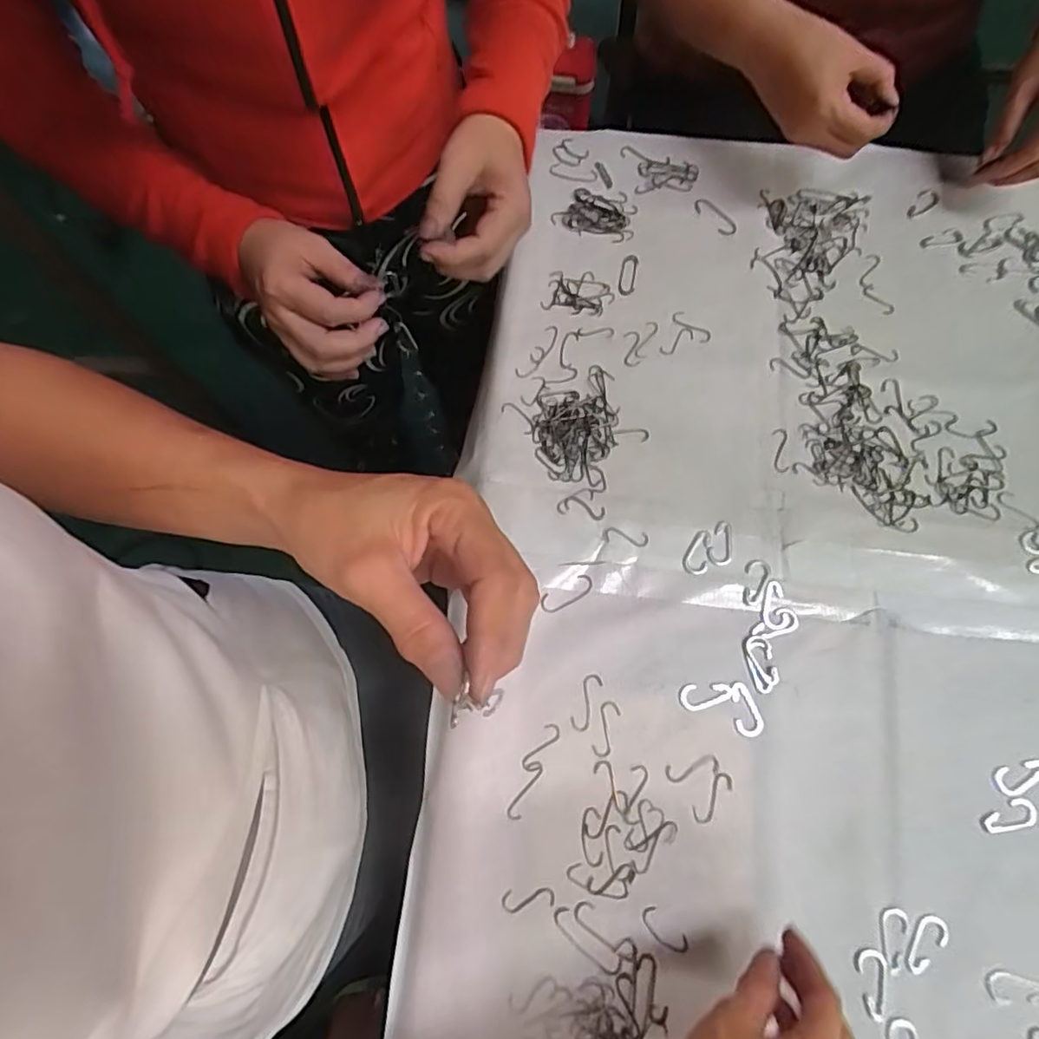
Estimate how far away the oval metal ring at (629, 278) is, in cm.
55.9
